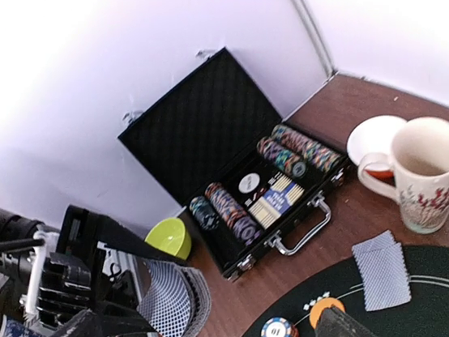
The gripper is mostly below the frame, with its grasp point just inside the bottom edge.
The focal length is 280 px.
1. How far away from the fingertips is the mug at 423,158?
336 mm.
